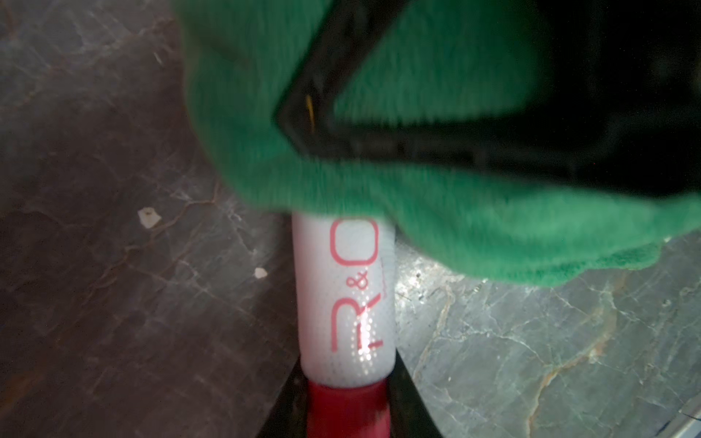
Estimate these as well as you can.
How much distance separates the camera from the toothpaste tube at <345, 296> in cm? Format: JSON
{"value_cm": 7.1}
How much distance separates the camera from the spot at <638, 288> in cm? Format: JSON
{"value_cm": 12.1}
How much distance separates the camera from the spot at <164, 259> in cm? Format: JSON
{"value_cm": 9.0}
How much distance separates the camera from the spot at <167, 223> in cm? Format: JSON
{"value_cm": 9.0}
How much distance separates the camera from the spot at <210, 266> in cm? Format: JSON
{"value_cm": 9.2}
